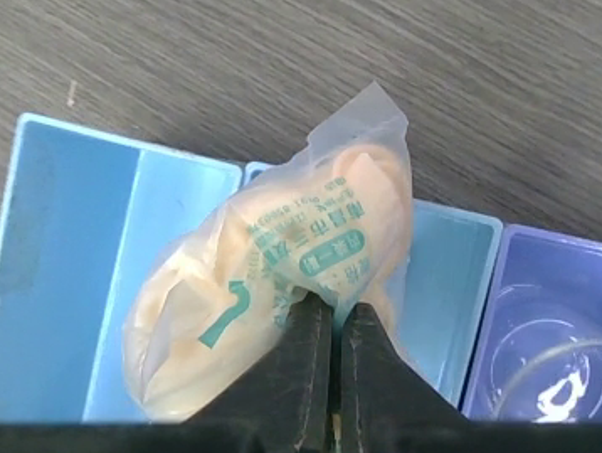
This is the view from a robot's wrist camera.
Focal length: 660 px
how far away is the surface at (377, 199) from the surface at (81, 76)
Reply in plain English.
Straight line: 19.2 cm.
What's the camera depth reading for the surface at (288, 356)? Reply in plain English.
It's 10.6 cm away.
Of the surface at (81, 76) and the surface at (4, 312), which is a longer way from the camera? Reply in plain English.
Probably the surface at (81, 76).
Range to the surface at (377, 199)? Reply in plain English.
Somewhere near 13.1 cm.
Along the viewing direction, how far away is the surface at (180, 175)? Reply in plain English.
Depth: 26.9 cm.
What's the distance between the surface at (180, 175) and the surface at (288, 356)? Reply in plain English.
approx 17.5 cm
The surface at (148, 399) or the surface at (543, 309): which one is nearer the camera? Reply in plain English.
Going with the surface at (148, 399).
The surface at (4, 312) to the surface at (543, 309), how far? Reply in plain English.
Approximately 18.6 cm.
